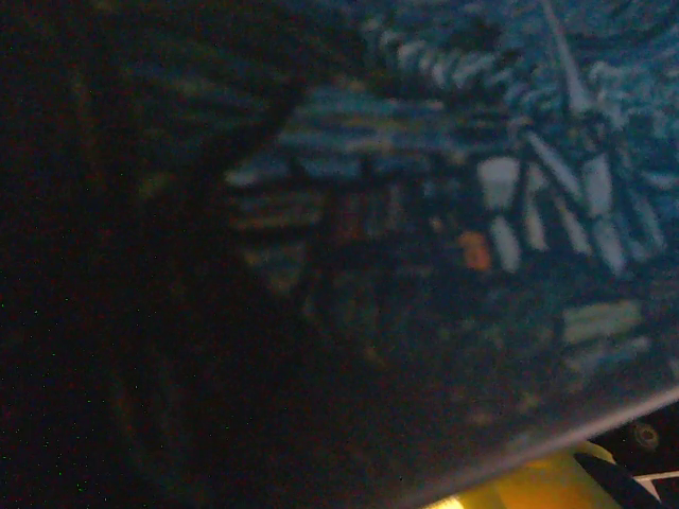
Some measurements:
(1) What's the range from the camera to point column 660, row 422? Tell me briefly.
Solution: Looks like 5.1 in.
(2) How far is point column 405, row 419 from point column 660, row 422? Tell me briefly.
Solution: About 5.2 in.
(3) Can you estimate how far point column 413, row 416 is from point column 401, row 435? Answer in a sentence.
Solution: The distance is about 0.1 in.
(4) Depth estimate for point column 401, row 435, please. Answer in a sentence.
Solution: I'd estimate 1.7 in.
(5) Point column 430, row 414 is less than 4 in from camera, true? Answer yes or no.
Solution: yes
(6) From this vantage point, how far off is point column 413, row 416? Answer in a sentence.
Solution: I'd say 1.8 in.
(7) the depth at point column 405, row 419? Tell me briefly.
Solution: Looks like 1.8 in.
